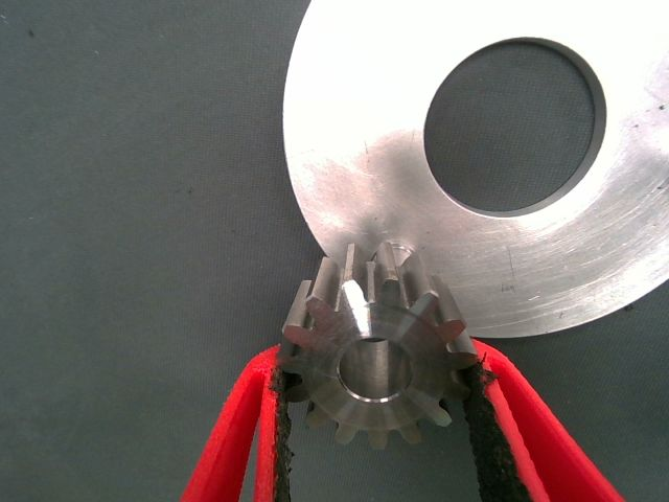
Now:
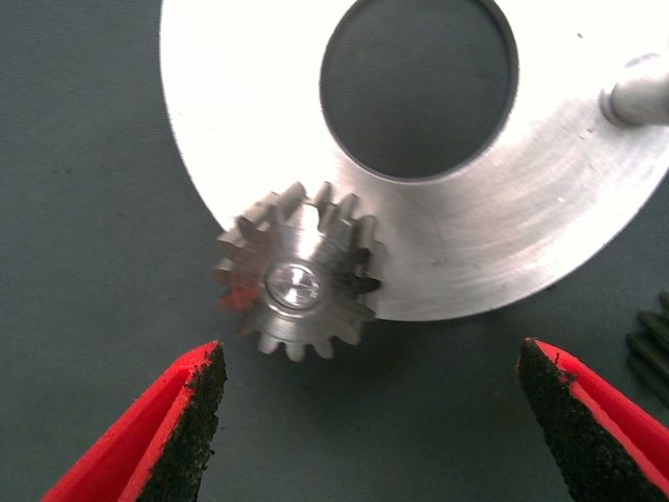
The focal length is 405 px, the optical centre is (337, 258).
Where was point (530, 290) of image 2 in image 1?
[584, 320]
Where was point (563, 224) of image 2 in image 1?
[623, 265]
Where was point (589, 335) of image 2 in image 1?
[629, 363]
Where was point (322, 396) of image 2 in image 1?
hidden
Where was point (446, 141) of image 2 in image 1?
[528, 183]
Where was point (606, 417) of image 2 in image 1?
on the gripper
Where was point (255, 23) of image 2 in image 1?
[377, 66]
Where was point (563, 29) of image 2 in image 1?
[649, 100]
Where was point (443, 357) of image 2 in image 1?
hidden
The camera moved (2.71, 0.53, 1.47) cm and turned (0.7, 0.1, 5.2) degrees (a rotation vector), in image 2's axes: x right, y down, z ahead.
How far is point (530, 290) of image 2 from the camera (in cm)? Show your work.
In image 1: (584, 320)
Lens distortion: small
Corrected for the turn = (584, 320) rotated by (-0.7, -0.1, -5.2) degrees = (588, 302)
Disparity in x = 588 - 530 = 58 px
Pixels from centre = 588 - 337 = 251 px
Depth = (focal length × move right - pixels from centre × move ahead) / disparity = (405 × 2.71 - 251 × 1.47) / 58 = (1097.55 - 368.97) / 58 = 728.58 / 58 = 12.6 cm
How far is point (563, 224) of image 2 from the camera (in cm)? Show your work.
In image 1: (623, 265)
Lens distortion: small
Corrected for the turn = (623, 265) rotated by (-0.7, -0.1, -5.2) degrees = (622, 244)
Disparity in x = 622 - 563 = 59 px
Pixels from centre = 622 - 337 = 285 px
Depth = (focal length × move right - pixels from centre × move ahead) / disparity = (405 × 2.71 - 285 × 1.47) / 59 = (1097.55 - 418.95) / 59 = 678.6 / 59 = 11.5 cm
